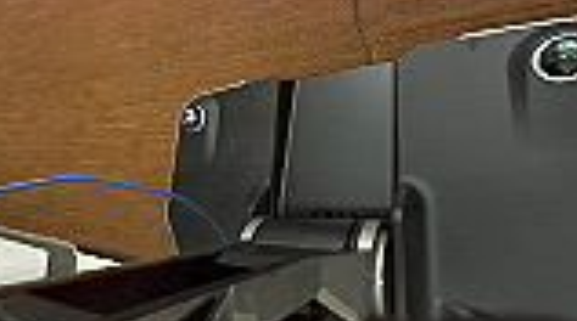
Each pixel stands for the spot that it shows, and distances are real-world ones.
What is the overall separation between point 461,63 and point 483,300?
0.282 metres

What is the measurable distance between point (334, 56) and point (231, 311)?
0.682 metres

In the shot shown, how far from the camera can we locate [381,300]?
0.343m

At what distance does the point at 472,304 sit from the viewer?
36.3 centimetres

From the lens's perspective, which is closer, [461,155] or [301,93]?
[461,155]

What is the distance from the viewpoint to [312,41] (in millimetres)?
799

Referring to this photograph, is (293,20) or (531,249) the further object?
(293,20)

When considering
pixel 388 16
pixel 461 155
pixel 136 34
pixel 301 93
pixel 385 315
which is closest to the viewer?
pixel 385 315

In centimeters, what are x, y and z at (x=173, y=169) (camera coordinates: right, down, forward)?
(-21.8, 1.7, 62.1)

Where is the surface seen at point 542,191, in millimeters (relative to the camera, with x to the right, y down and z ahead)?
(277, 34, 364)

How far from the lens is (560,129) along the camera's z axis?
36.1cm

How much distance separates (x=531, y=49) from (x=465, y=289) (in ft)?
0.932

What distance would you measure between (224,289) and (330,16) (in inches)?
28.99

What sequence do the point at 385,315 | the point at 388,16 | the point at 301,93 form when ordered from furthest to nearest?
the point at 388,16 → the point at 301,93 → the point at 385,315

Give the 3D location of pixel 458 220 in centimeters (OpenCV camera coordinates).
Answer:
(19.6, 7.0, 38.3)

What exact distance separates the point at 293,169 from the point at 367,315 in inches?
10.14

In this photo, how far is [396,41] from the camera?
0.716 meters

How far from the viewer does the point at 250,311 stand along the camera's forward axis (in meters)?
0.216

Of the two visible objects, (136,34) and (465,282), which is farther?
(136,34)

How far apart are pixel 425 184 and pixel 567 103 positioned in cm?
16.7

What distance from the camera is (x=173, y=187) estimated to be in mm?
613

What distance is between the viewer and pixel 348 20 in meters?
0.762

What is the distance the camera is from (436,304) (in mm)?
372
